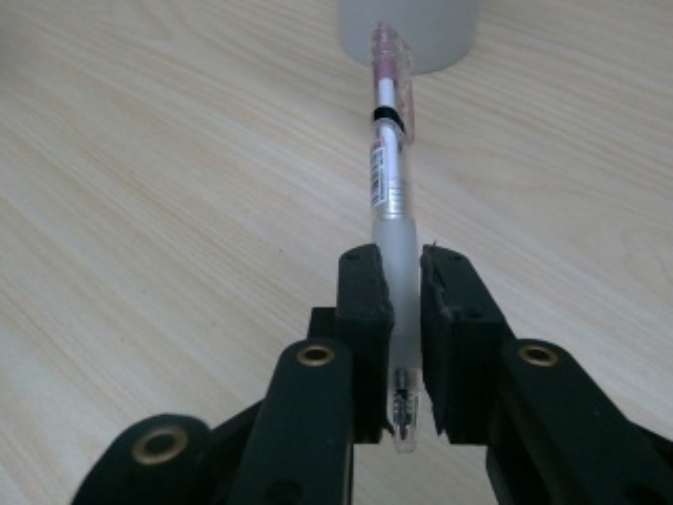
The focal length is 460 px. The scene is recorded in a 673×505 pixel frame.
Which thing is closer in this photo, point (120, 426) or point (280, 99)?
point (120, 426)

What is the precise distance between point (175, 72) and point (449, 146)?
163 mm

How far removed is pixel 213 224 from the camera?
0.207 m

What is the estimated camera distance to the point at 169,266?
197 mm

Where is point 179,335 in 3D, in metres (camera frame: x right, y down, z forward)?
(-0.060, 0.032, 0.179)

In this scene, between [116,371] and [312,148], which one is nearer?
[116,371]

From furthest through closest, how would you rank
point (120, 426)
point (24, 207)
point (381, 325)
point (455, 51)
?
point (455, 51) → point (24, 207) → point (120, 426) → point (381, 325)

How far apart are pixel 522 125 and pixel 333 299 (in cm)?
13.4

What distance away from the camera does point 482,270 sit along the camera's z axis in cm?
18.5

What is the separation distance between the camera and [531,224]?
195 millimetres

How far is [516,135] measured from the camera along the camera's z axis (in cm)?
22.3

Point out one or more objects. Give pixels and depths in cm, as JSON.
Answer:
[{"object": "pen", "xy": [390, 179], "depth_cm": 12.1}]

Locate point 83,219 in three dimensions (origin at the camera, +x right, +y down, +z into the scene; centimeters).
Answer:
(-11.5, -1.5, 21.4)

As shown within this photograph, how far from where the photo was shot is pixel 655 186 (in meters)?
0.201

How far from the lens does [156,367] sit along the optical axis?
173 mm

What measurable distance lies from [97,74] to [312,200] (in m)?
0.163

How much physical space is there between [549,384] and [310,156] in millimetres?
179

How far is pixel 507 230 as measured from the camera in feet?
0.636
